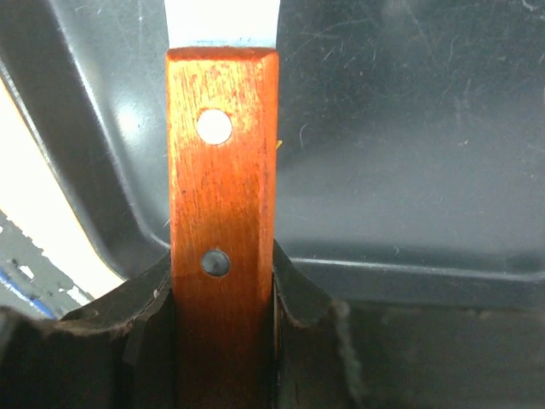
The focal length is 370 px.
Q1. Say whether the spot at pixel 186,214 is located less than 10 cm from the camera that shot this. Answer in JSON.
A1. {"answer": true}

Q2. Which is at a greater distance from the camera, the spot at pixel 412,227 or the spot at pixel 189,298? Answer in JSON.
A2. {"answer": "spot at pixel 412,227"}

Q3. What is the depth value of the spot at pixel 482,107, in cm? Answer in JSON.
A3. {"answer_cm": 13.1}

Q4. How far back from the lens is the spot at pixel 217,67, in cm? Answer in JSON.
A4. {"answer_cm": 7.1}

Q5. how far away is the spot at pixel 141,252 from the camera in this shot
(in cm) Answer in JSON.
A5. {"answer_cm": 19.4}

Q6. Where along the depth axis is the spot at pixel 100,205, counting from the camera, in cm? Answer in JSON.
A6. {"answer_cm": 16.7}

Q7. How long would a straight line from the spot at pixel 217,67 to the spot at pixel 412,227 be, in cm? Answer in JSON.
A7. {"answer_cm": 12.7}

